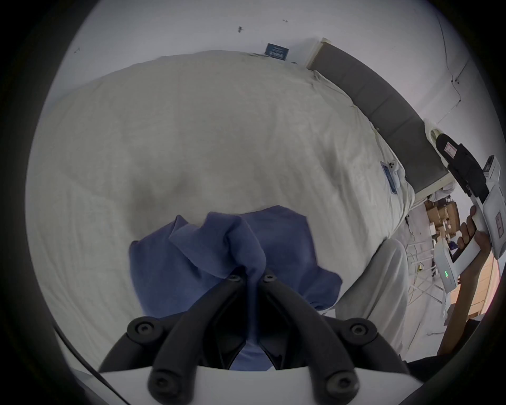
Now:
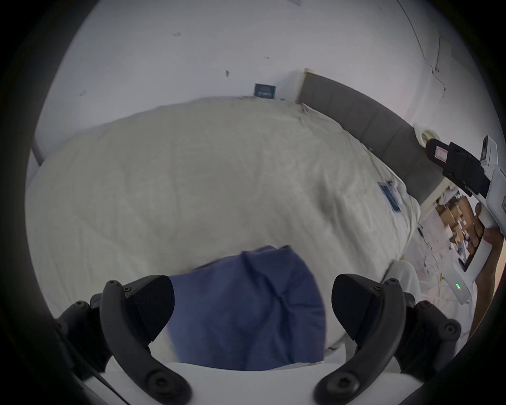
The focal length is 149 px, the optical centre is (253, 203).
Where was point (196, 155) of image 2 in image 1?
[205, 103]
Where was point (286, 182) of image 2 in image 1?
[298, 141]
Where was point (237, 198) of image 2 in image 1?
[250, 150]
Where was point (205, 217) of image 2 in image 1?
[216, 167]
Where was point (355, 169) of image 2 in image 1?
[362, 144]
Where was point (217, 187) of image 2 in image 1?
[228, 137]
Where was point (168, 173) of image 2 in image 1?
[172, 119]
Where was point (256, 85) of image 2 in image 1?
[269, 44]
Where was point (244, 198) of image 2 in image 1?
[256, 151]
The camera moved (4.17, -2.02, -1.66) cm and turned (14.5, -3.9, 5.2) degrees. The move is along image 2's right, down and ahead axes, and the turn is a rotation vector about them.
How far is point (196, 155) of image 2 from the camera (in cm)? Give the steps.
In image 1: (205, 103)
Lens distortion: too large to triangulate
Estimated depth ≈ 38.4 cm
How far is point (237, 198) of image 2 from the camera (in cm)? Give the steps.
In image 1: (250, 150)
Lens distortion: small
With the camera's turn undone = (250, 150) rotated by (-14.5, 3.9, -5.2) degrees = (257, 190)
Parallax in x = 257 − 237 = 20 px
Pixels from centre = 257 − 253 = 4 px
Depth = (focal length × move right − pixels from centre × move ahead) ÷ parallax = (149 × 4.17 − 4 × (-1.66)) ÷ 20 = (621.33 − (-6.64)) ÷ 20 = 627.97 ÷ 20 = 31.4 cm
